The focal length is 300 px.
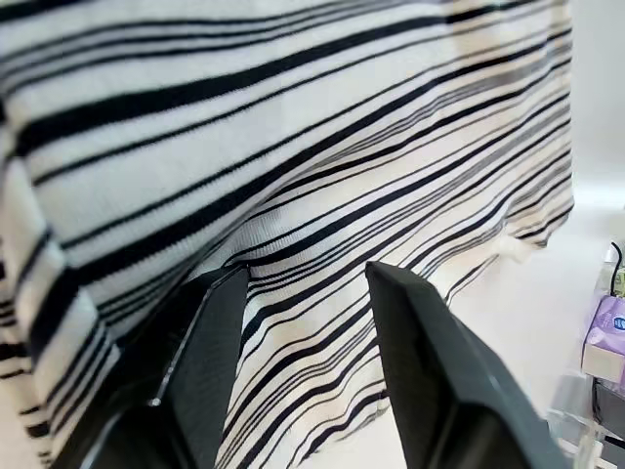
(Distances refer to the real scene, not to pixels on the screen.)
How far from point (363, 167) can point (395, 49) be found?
0.039m

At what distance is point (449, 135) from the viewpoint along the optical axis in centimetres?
13.9

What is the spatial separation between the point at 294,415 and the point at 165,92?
119mm

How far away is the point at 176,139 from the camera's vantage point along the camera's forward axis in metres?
0.066

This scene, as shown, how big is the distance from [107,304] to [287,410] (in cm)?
8.2

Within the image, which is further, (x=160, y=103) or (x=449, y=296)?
(x=449, y=296)

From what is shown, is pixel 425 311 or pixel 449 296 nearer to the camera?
pixel 425 311

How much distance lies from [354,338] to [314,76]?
0.099 metres

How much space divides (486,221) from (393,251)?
0.092 meters

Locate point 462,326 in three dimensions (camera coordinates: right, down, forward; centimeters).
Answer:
(3.2, 1.6, 6.3)

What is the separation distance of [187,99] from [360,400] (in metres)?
0.139

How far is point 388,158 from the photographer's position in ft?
0.387

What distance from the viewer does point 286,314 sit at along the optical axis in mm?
110

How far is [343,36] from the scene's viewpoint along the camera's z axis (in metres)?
0.085

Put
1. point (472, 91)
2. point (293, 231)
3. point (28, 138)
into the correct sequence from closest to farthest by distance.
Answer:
point (28, 138) → point (293, 231) → point (472, 91)

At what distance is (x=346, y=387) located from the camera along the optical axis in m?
0.134

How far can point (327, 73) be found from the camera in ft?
0.281

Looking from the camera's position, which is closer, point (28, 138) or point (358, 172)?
point (28, 138)

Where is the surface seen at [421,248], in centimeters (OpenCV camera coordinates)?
(5.6, -0.1, 15.1)

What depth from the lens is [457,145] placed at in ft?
0.474

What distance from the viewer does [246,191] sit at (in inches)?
3.26

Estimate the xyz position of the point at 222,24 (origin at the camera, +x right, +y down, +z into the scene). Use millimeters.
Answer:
(-20, -51, 66)

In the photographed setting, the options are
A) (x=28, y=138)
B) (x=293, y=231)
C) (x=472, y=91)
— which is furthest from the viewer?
(x=472, y=91)
